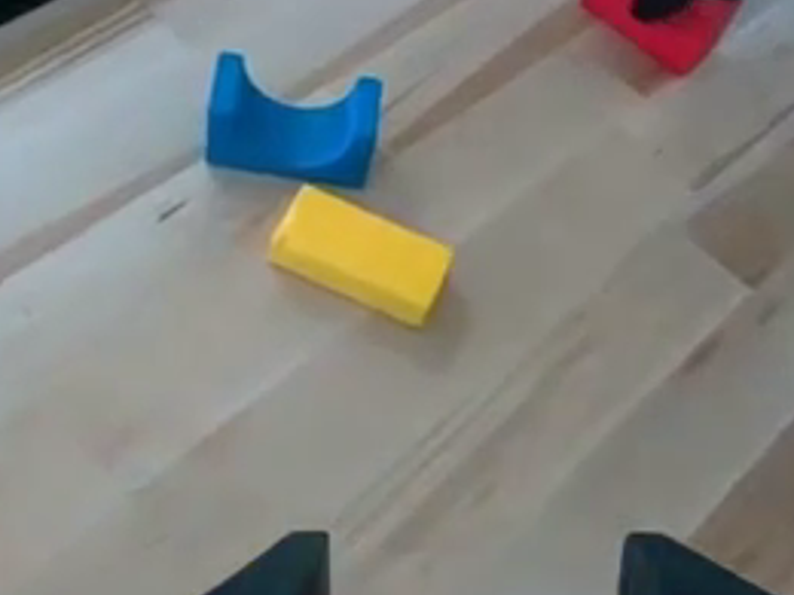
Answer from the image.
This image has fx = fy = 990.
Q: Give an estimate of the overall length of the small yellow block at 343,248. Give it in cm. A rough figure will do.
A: 6
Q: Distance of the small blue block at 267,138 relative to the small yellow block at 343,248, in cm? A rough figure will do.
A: 6
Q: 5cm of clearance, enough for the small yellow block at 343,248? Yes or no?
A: Yes.
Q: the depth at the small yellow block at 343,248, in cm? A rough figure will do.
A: 35
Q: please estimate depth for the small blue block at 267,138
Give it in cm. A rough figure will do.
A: 37
